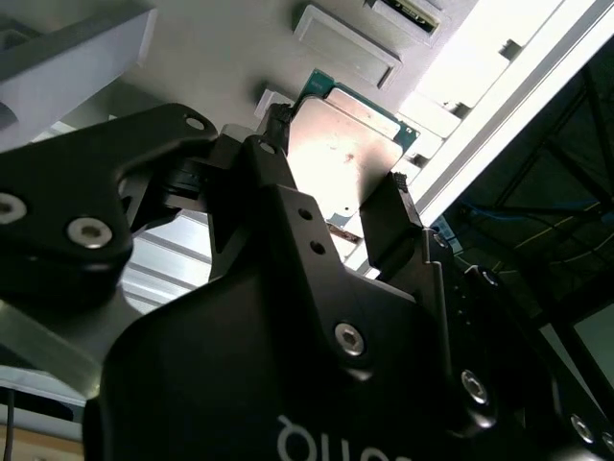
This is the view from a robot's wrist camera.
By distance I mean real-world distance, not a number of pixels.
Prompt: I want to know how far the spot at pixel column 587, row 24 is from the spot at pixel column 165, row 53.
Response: 22.8 cm.

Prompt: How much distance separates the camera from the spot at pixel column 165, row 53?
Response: 21.0 cm.

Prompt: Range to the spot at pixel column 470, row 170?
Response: 25.5 cm.

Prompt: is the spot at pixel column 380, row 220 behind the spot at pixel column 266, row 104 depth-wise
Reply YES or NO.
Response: NO.

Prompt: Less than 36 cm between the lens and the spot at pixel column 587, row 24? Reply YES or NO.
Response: YES.

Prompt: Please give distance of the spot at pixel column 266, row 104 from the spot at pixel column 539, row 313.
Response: 170.4 cm.

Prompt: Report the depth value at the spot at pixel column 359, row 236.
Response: 29.8 cm.

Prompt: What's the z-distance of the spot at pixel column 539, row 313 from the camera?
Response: 154.2 cm.

